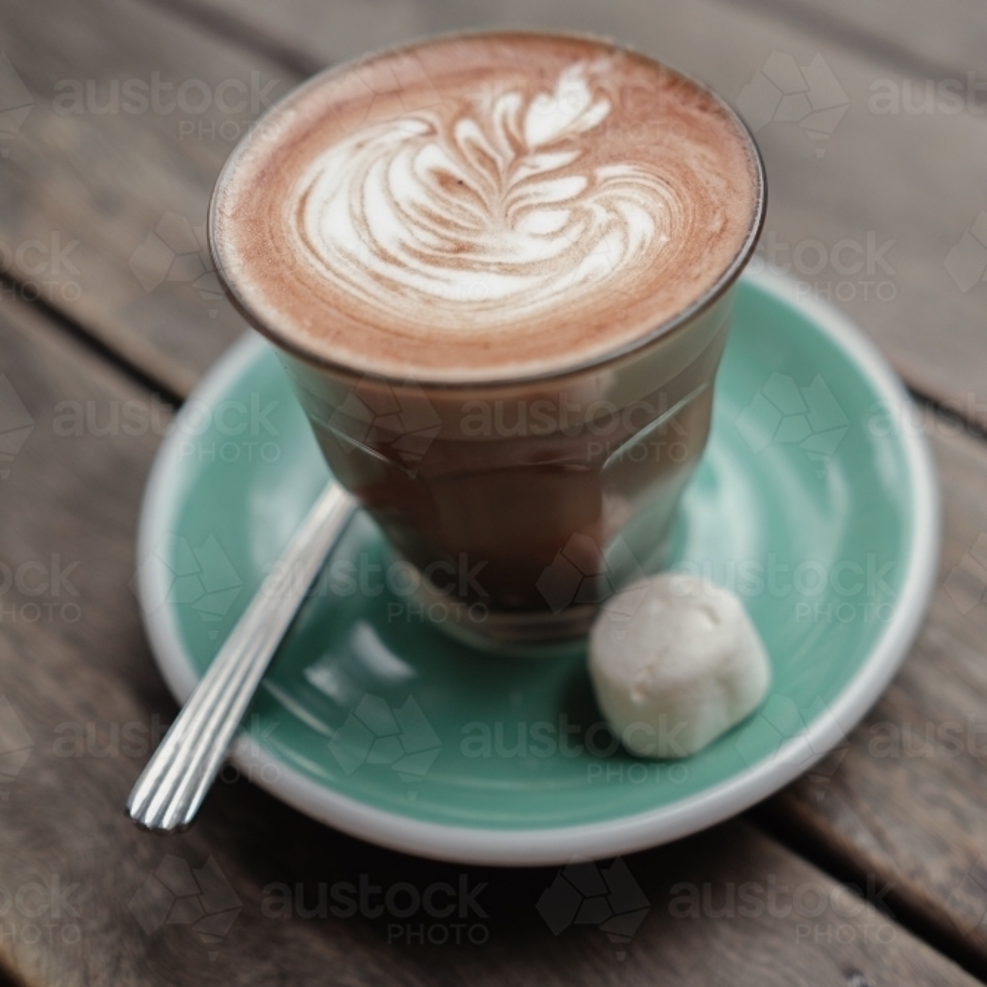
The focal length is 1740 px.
width of the hot chocolate at <499, 305> in scene (inches) = 3
object width the mint green saucer at <534, 724> (inches) = 5
the glass cup at <526, 465> - width (inches) = 4
